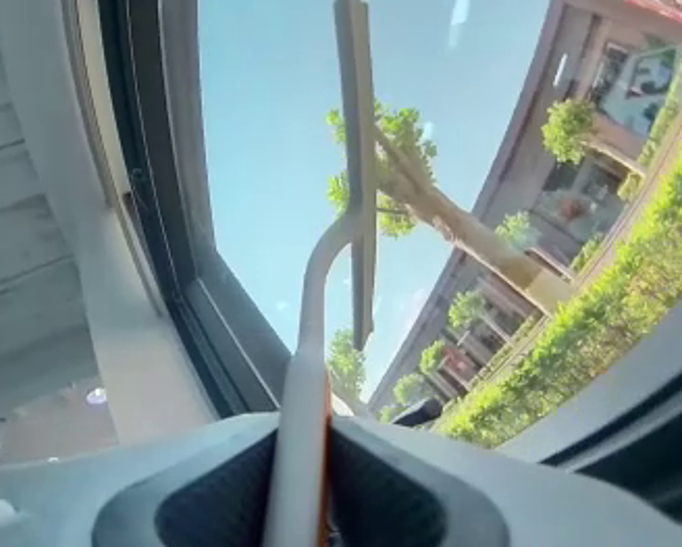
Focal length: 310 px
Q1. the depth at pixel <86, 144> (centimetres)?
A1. 91.7 centimetres.

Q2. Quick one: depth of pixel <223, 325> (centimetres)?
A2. 74.9 centimetres.

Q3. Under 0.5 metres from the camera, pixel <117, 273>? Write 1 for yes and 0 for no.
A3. 0

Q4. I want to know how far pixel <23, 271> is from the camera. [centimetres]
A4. 120.9 centimetres.

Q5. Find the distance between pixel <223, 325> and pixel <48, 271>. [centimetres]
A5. 143.4 centimetres.

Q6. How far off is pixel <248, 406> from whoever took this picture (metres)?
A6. 0.616 metres.

